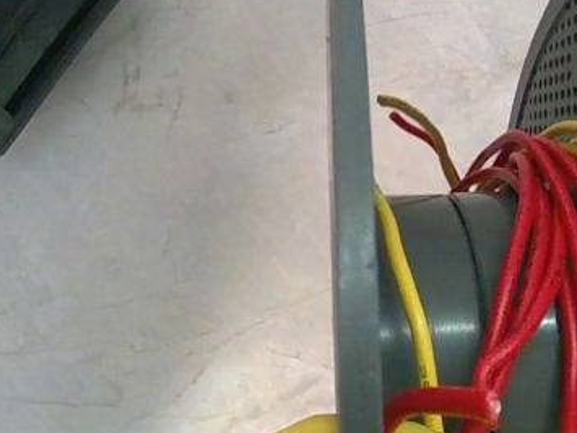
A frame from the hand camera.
Estimate depth: the spot at pixel (226, 293). No need to be exact.
I'd say 30cm.

The spot at pixel (254, 430) — depth? No need to be exact.
Estimated at 30cm.

How far does the camera sit from the spot at pixel (420, 87)? No need to be exact.
Roughly 33cm from the viewpoint.

Depth of the spot at pixel (527, 316) from the viewer? No need to be exact.
11cm.

Distance to the spot at pixel (86, 199) exceeds distance to the spot at pixel (470, 227) by how much? No need to be exact.
Looks like 16cm.

What is the distance between the camera and the spot at pixel (207, 381)? No need to be exact.
29cm or so.

